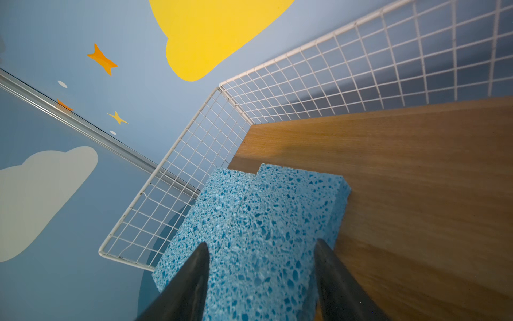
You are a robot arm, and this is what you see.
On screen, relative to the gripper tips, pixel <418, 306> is lower.
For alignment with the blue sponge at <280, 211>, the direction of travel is right.
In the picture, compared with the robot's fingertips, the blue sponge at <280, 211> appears higher.
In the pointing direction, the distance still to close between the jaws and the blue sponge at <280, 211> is 3.1 centimetres.
